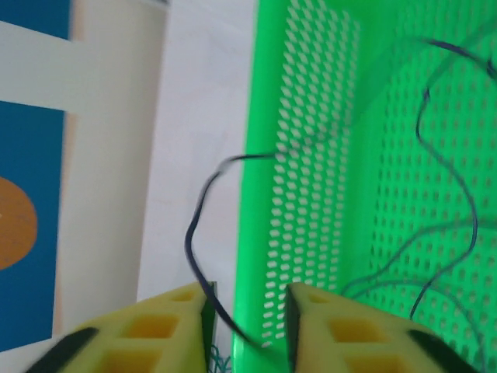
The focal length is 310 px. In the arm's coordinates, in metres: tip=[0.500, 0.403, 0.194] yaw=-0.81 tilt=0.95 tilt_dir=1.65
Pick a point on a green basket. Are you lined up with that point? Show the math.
Green basket: pixel (328, 211)
Spot straight below the gripper: (430, 249)
Offset right in the image ≈ -0.059 m
Offset up in the image ≈ 0.025 m
Image right, in the arm's axes = (cos(yaw), sin(yaw)) = (cos(-0.81), sin(-0.81)) = (0.689, -0.724)
Image up, in the arm's axes = (-sin(yaw), cos(yaw)) = (0.724, 0.689)
Move = offset right × image right + offset up × image up = -0.059 × (0.689, -0.724) + 0.025 × (0.724, 0.689) = (-0.023, 0.060) m
New position = tip + move = (0.500, 0.403) + (-0.023, 0.060) = (0.477, 0.463) m
Length of the move = √((-0.023)² + 0.060²) = 0.064 m
Lined up (within 0.02 m)? 0.064 ≥ 0.02, so no
